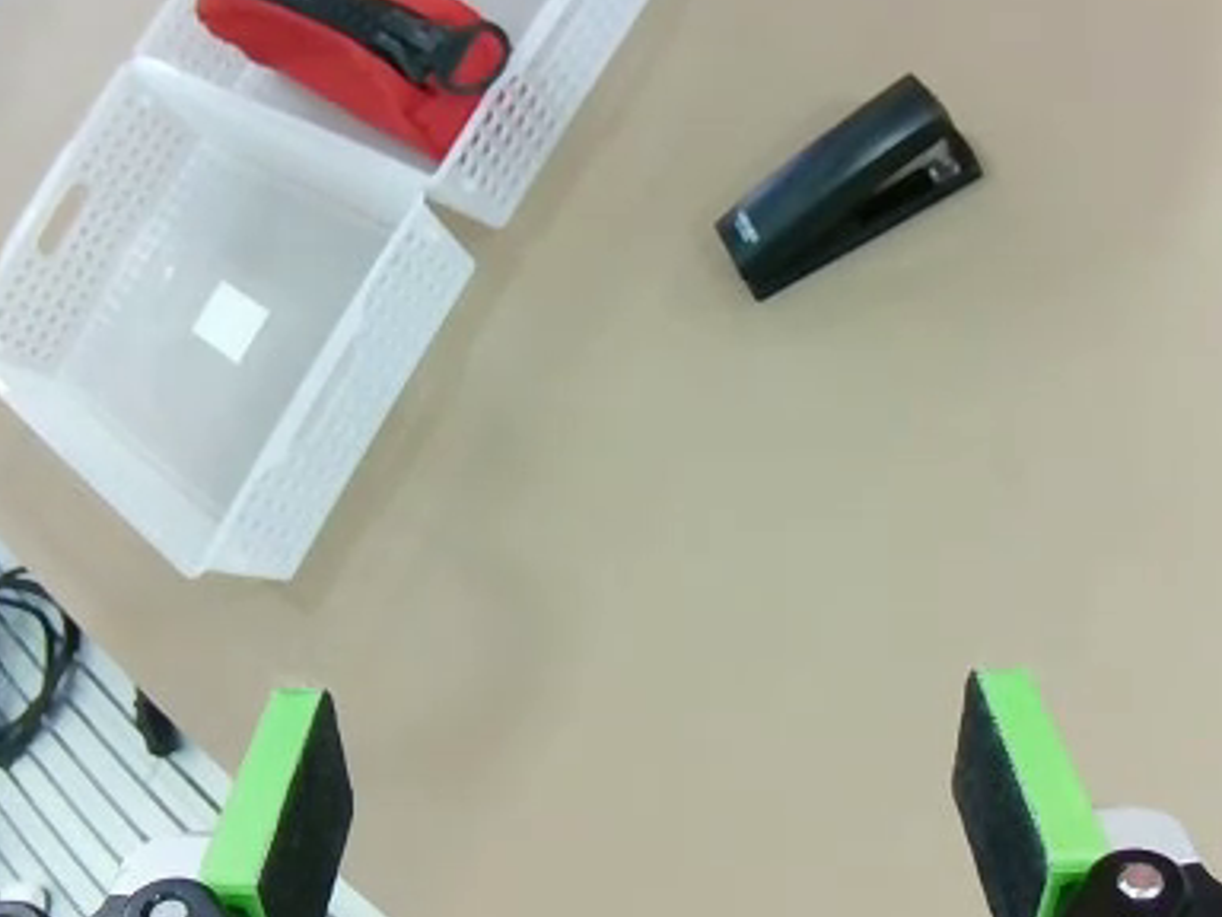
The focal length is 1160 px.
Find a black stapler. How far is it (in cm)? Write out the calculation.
Position in the image: (898, 157)
Endpoints: (731, 253), (949, 122)
Size in pixels = sqrt((949 - 731)^2 + (253 - 122)^2) = 254 px
True size: about 11.0 cm
Distance from the camera = focal length * true size / size in pixels = 1160 * 11.0 / 254 = 50.2 cm
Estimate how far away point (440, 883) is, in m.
0.489
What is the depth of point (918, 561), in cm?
46.0
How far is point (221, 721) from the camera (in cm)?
56.4
